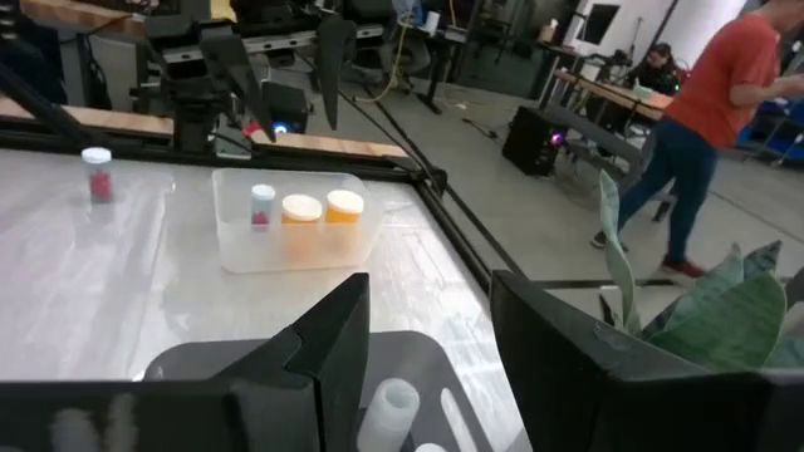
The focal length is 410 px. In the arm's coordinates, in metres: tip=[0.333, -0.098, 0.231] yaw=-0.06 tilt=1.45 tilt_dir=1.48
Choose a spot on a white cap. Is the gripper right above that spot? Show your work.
White cap: at (303, 207)
Where the gripper would land: below the picture
Gap right in the picture ≈ -0.082 m
Gap up in the picture ≈ 0.319 m
Picture right, in the arm's axes = (cos(yaw), sin(yaw)) = (cos(-0.06), sin(-0.06)) = (0.998, -0.060)
Picture up, in the arm's axes = (-sin(yaw), cos(yaw)) = (0.060, 0.998)
Move = gap right × picture right + gap up × picture up = -0.082 × (0.998, -0.060) + 0.319 × (0.060, 0.998) = (-0.063, 0.323) m
New position = tip + move = (0.333, -0.098) + (-0.063, 0.323) = (0.270, 0.225) m
Length of the move = √((-0.063)² + 0.323²) = 0.329 m
Lined up (within 0.02 m)? 0.329 ≥ 0.02, so no
